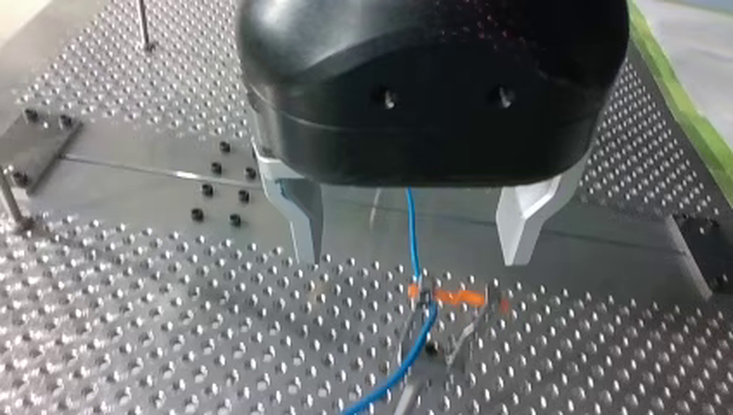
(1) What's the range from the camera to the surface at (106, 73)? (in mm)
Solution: 546 millimetres.
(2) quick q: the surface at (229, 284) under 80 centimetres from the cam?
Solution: Yes.
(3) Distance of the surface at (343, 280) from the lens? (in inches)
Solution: 16 inches.
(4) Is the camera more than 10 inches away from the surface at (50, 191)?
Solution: Yes.
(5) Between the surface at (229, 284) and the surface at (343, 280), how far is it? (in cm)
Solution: 9 centimetres.
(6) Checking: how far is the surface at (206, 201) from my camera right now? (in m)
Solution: 0.44 metres.
